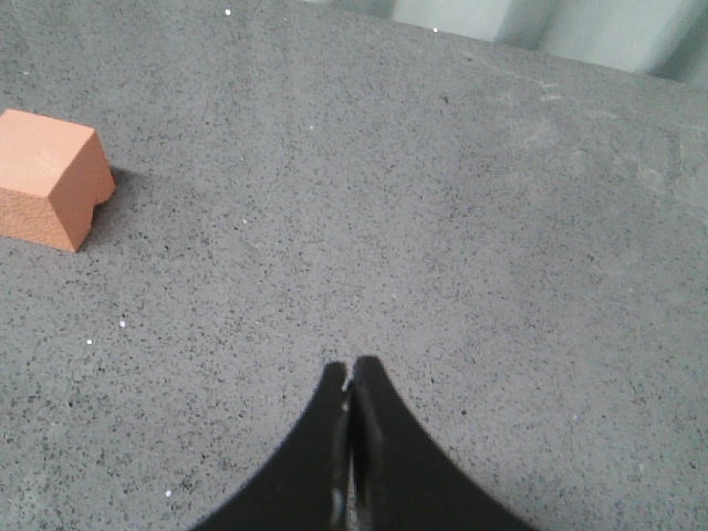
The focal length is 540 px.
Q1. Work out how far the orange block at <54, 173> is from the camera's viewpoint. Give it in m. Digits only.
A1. 0.333

